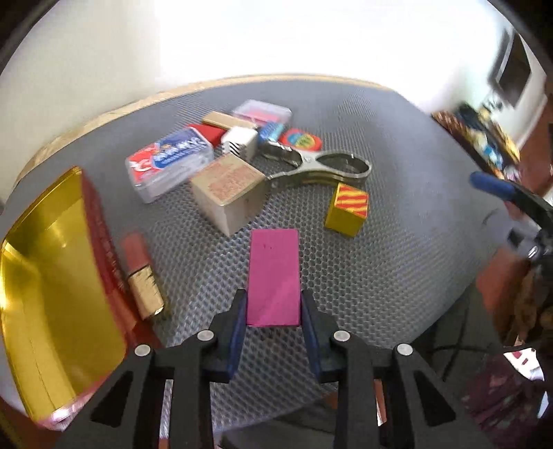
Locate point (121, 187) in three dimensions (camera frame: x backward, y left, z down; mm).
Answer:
(-215, 193, -64)

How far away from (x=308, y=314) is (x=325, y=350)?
0.99 inches

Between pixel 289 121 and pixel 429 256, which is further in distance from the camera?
pixel 289 121

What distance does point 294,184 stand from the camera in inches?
8.98

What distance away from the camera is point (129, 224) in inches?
7.49

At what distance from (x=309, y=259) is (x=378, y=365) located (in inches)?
5.12

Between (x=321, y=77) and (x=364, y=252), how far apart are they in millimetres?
513

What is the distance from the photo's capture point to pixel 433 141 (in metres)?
0.349

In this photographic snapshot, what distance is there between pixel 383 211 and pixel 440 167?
0.232 m

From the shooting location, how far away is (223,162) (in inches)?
7.01

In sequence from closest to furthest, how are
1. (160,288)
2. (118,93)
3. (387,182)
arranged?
(160,288) < (387,182) < (118,93)

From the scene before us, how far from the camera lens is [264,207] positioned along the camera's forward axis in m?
0.210

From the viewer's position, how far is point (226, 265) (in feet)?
0.588

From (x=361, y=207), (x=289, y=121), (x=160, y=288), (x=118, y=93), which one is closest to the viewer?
(x=160, y=288)

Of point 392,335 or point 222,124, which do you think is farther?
point 222,124

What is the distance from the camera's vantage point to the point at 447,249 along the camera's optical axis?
0.679 ft

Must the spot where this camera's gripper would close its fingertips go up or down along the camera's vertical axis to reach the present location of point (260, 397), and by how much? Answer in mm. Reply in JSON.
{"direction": "down", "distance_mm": 88}

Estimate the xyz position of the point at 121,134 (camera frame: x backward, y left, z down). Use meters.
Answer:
(-0.276, 0.273, -0.185)

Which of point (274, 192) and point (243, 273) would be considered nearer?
point (243, 273)

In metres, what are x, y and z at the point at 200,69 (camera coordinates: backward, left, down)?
(-0.385, 0.180, -0.419)

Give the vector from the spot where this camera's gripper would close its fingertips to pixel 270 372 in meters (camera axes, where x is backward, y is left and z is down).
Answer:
(-0.010, 0.002, 0.069)

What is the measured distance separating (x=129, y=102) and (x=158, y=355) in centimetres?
58.8

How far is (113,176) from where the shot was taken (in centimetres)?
22.4

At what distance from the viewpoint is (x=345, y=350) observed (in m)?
0.068

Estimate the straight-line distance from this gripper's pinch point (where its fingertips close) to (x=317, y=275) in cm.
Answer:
6.5

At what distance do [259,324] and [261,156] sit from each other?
8.03 inches

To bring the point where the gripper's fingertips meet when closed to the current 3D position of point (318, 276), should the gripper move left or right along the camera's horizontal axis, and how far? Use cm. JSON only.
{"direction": "right", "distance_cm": 4.0}
